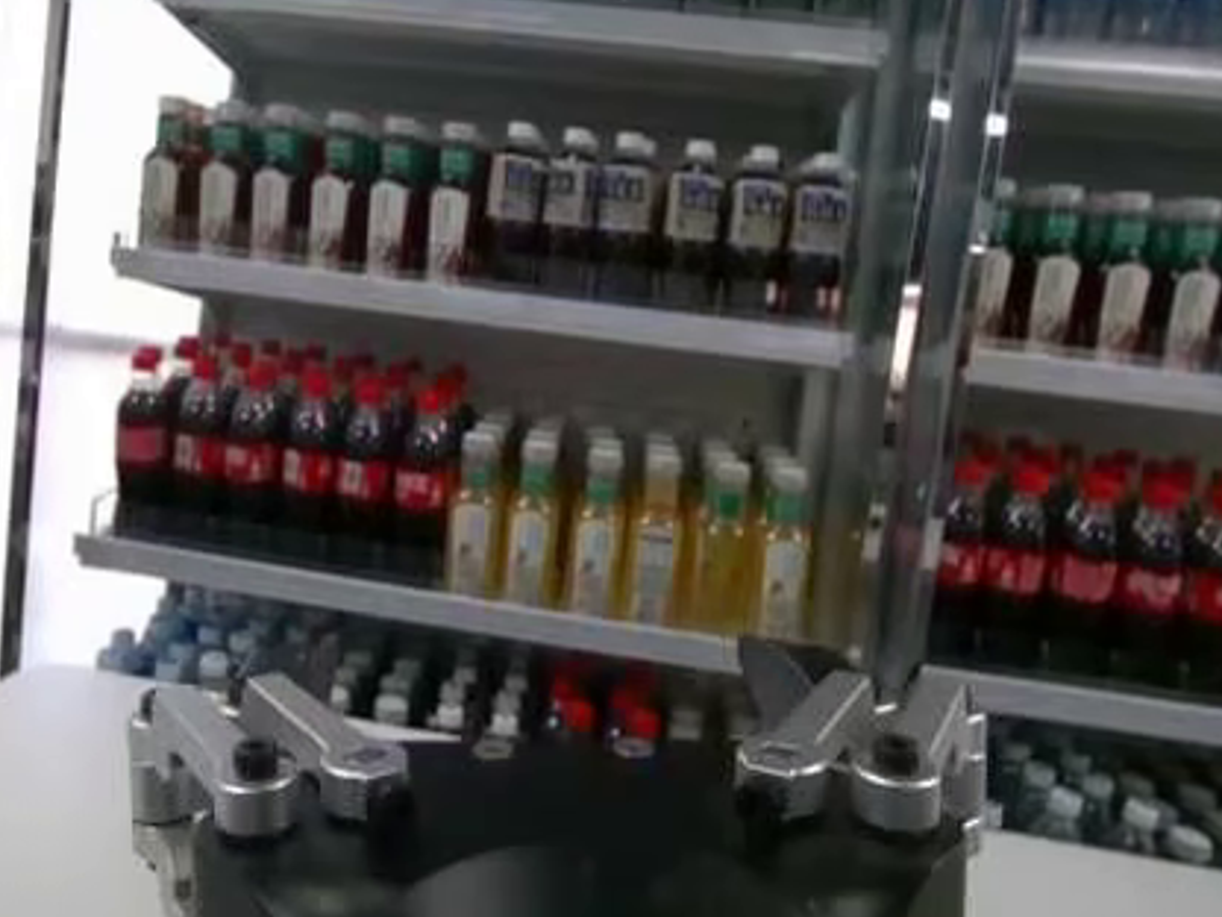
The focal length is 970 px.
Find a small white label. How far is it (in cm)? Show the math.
Position in the image: (1126, 280)
Opposite edges: (1114, 356), (1131, 264)
Apparent span = sqrt((1131 - 1114)^2 + (356 - 264)^2) = 94 px
Physical span ≈ 10.4 cm
Depth = focal length * physical span / apparent span = 970 * 10.4 / 94 = 107.3 cm
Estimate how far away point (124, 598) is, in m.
1.86
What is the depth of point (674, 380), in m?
1.44
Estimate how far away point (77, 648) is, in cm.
189.5
